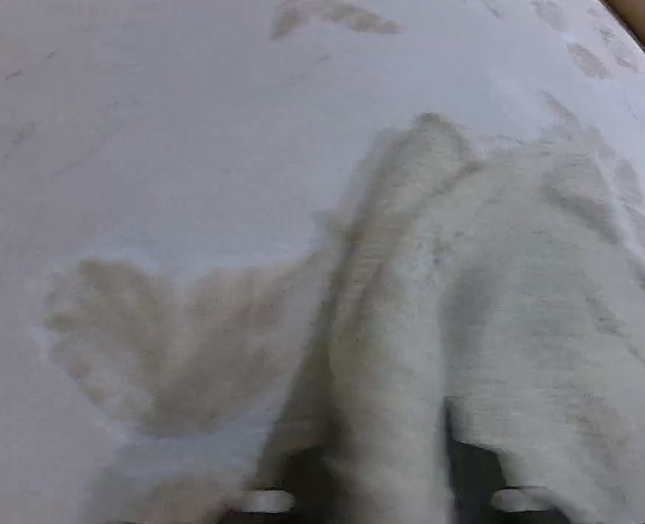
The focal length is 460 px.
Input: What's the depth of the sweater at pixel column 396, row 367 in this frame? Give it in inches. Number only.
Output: 4.7
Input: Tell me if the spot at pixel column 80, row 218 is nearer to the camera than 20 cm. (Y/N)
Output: Y
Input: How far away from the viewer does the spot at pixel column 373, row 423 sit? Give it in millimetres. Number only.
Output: 106
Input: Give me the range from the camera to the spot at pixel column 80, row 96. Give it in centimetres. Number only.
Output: 12.8
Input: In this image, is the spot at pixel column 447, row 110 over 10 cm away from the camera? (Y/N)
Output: Y
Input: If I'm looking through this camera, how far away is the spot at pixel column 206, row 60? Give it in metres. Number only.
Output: 0.155
